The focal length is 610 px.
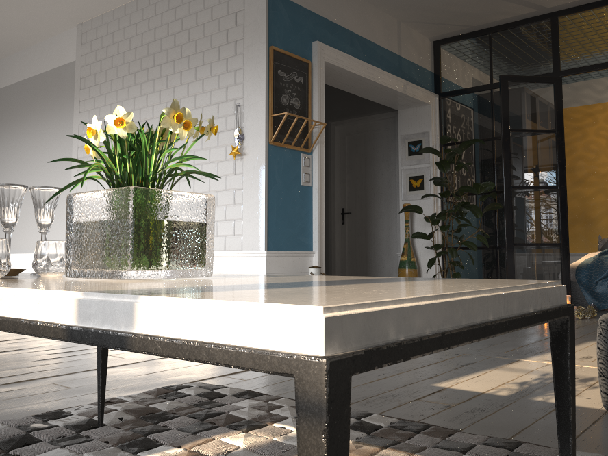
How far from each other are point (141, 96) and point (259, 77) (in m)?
1.50

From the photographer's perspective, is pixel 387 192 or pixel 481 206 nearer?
pixel 481 206

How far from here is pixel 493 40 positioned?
635 cm

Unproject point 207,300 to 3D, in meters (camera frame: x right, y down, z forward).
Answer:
(-0.10, 0.07, 0.63)

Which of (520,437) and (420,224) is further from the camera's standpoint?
(420,224)

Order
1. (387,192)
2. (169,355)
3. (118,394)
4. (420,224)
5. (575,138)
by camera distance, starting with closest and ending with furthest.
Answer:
(169,355) < (118,394) < (420,224) < (387,192) < (575,138)

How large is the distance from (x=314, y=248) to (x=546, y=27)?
339 cm

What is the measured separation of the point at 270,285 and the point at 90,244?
440 millimetres

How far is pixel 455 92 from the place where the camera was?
21.6 ft

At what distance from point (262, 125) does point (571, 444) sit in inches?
149

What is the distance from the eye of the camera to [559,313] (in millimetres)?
1009

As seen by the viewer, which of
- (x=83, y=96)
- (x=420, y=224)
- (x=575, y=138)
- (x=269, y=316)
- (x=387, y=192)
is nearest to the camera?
(x=269, y=316)

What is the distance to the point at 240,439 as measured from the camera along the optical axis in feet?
5.86

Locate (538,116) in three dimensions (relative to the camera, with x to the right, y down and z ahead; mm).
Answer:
(2299, -1090, 5845)

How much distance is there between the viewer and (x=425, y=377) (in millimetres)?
2802

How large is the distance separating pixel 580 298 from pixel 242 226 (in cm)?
372

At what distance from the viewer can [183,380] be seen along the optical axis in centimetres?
276

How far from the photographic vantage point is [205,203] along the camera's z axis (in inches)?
49.4

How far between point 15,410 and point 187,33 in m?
3.76

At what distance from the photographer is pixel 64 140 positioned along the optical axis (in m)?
6.45

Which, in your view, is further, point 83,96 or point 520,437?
point 83,96

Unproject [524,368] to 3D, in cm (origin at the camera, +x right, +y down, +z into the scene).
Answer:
(109, 69, 302)

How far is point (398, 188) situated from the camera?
7189 mm
